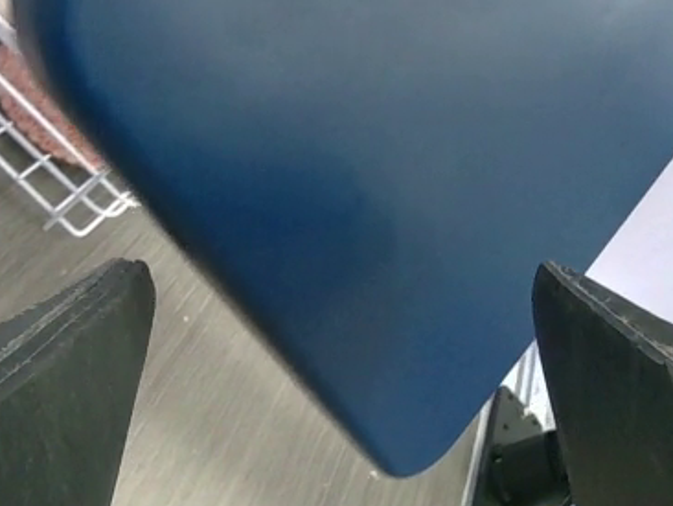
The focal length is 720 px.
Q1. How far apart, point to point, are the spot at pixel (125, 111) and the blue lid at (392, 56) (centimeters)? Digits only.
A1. 5.1

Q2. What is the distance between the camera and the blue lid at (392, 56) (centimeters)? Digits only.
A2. 12.8

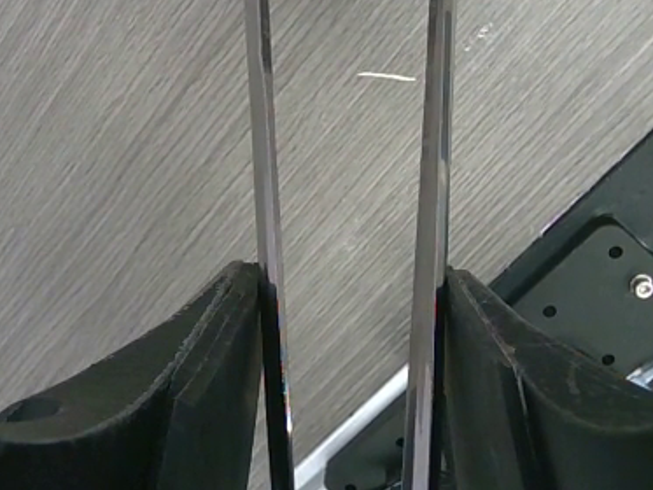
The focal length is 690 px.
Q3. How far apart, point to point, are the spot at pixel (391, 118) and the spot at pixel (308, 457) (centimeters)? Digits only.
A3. 18.7

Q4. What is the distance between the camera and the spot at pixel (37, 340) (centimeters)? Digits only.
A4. 34.7

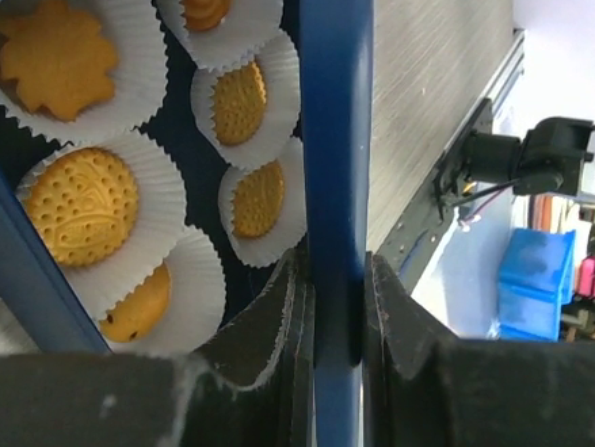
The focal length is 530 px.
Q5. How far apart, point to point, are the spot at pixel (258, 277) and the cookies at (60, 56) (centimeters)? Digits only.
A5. 18.0

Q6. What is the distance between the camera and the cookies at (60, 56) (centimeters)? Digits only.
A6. 20.1

